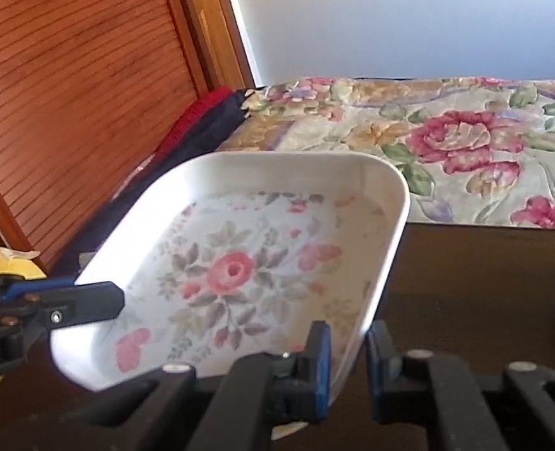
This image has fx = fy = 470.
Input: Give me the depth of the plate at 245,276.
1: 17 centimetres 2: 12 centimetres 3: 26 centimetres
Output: 1
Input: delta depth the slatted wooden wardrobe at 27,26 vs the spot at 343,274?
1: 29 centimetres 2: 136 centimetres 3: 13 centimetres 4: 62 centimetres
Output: 4
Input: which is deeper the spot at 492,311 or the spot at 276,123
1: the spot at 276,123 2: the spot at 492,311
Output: 1
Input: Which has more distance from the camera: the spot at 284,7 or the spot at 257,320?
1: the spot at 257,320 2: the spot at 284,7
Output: 2
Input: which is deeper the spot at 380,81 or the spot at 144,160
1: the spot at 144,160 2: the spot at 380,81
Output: 2
